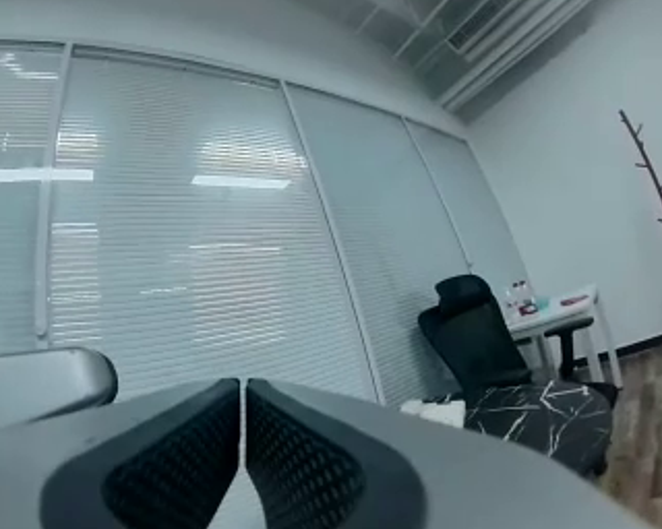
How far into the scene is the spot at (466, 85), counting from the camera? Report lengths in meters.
The spot at (466, 85) has a depth from the camera of 2.66 metres.
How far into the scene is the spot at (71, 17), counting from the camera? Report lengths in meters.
The spot at (71, 17) has a depth from the camera of 0.84 metres.
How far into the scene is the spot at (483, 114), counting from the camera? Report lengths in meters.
The spot at (483, 114) has a depth from the camera of 2.94 metres.
